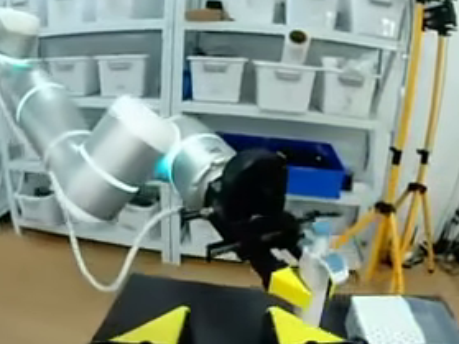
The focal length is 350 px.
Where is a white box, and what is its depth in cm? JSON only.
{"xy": [214, 73], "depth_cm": 166.3}
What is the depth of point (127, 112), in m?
0.408
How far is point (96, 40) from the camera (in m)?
2.079
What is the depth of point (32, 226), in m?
2.105
